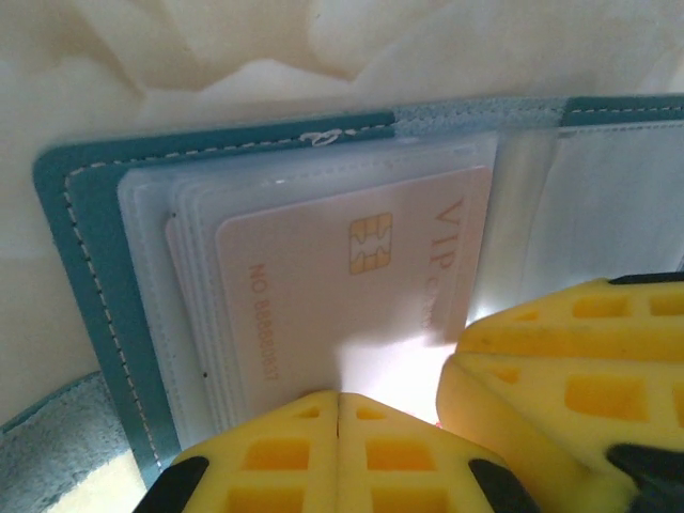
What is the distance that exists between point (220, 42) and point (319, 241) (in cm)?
3.5

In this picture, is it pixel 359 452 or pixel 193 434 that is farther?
pixel 193 434

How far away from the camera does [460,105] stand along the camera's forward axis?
0.085 meters

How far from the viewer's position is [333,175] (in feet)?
0.237

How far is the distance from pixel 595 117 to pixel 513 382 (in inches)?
2.95

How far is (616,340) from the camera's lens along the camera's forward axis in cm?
7.5

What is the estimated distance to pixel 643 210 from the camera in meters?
0.129

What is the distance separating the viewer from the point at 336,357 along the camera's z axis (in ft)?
0.293

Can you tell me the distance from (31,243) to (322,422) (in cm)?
5.5

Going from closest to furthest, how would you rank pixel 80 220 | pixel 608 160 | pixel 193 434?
1. pixel 80 220
2. pixel 193 434
3. pixel 608 160

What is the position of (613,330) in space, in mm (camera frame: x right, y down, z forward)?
(51, 13, 76)

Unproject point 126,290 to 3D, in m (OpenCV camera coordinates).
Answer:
(-0.034, 0.005, 0.069)

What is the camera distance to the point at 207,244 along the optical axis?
0.067 meters

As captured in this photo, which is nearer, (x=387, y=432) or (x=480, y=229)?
(x=387, y=432)

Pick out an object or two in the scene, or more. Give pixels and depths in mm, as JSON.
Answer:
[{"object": "pale credit card", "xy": [321, 289], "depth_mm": 80}]

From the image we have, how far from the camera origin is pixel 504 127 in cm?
9.0

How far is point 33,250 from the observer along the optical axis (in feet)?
0.208
